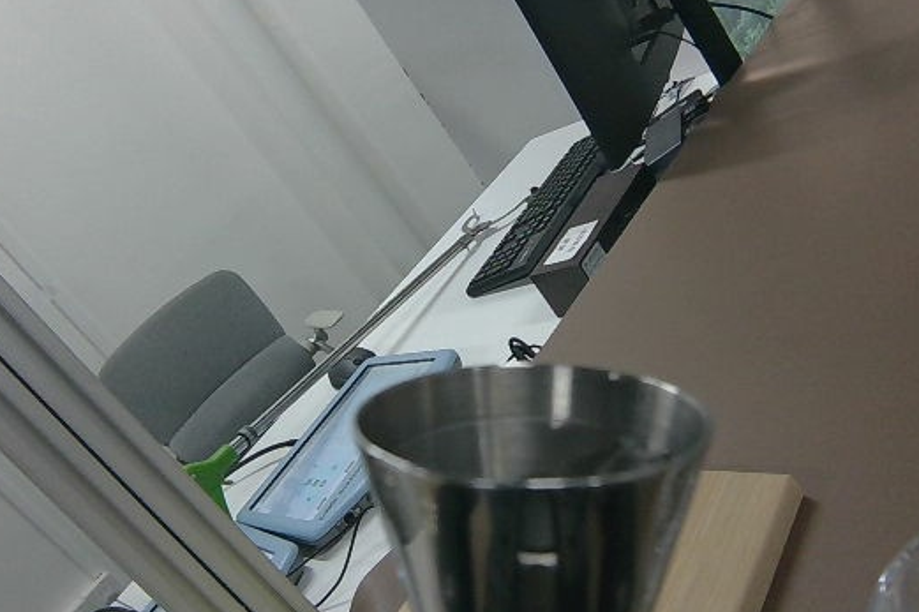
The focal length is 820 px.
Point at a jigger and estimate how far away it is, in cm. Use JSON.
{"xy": [554, 570], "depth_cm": 19.4}
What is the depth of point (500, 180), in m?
1.681
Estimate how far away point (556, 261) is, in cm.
99.8
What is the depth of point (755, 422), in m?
0.516
